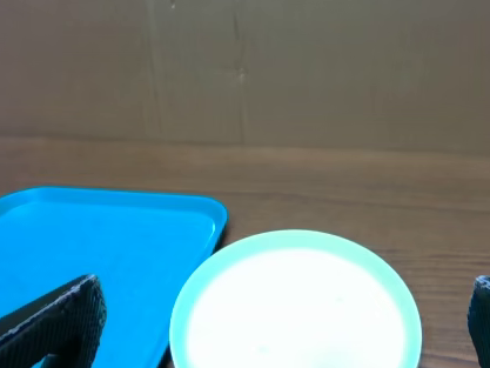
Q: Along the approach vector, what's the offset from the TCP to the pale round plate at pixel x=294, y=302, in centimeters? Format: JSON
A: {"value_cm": 16.8}
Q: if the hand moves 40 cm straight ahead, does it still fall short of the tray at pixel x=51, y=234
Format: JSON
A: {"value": false}
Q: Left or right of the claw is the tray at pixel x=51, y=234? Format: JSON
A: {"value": "left"}
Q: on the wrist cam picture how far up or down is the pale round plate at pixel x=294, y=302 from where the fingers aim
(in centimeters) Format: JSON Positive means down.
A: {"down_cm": 17.3}
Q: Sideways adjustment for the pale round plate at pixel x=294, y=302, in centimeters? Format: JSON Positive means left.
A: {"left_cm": -0.7}
